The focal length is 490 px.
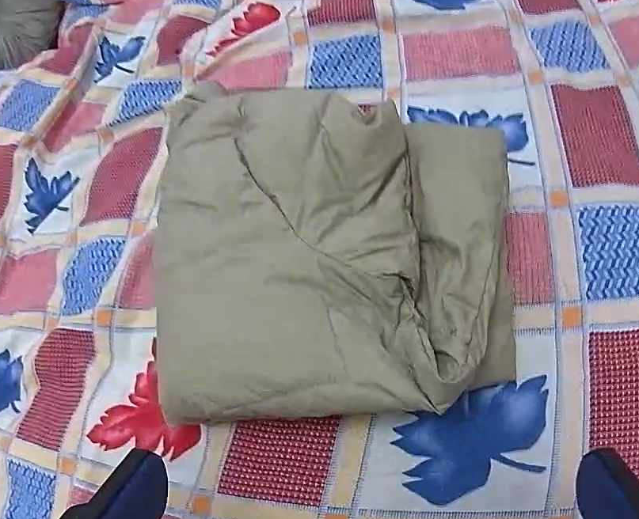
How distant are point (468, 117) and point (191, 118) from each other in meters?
0.301

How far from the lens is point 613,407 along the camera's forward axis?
324 mm

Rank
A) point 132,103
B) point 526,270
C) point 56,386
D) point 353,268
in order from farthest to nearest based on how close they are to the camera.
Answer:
1. point 132,103
2. point 56,386
3. point 526,270
4. point 353,268

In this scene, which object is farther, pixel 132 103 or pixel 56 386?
pixel 132 103

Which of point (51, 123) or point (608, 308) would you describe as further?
point (51, 123)

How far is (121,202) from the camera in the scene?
58.9cm

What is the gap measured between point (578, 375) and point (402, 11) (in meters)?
0.516

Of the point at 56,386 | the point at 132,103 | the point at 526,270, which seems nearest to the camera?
the point at 526,270

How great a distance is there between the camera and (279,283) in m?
0.351

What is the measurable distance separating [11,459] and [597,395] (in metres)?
0.620

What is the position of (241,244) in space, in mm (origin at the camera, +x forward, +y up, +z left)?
(377, 12, 60)

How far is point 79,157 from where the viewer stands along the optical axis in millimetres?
662

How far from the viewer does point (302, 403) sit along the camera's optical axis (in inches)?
12.38

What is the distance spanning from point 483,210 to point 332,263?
0.383 feet

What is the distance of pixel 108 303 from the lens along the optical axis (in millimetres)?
512

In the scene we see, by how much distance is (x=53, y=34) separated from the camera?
2.998 ft

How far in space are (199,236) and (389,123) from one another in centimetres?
17.7

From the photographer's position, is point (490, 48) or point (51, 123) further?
point (51, 123)

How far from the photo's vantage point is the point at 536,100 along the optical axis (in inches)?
19.93

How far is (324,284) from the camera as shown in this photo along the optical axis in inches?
13.50

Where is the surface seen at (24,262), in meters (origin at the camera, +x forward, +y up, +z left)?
(0.611, 0.008, 0.424)

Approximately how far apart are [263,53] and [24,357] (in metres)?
0.512

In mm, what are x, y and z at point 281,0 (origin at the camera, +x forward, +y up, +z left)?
(699, 413, 69)
